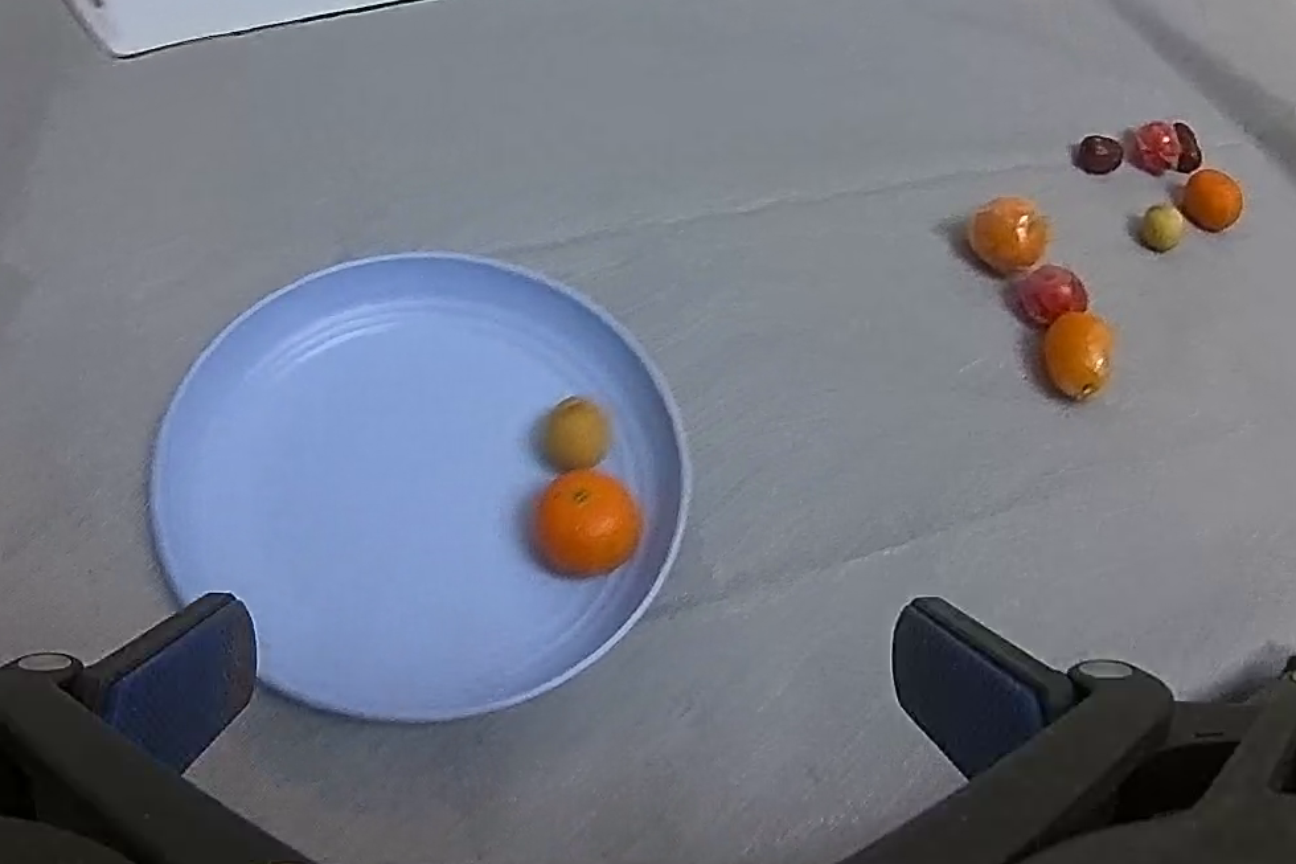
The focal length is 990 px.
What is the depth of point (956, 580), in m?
0.354
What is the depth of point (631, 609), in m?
0.324
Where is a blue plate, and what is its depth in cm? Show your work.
Location: (348, 473)
Opposite edges: (152, 487), (688, 487)
Span in the image = 688 - 152 = 536 px
Real span ≈ 19.5 cm
Depth = focal length × real span / span in the image = 990 × 19.5 / 536 = 36.0 cm
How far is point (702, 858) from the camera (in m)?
0.292
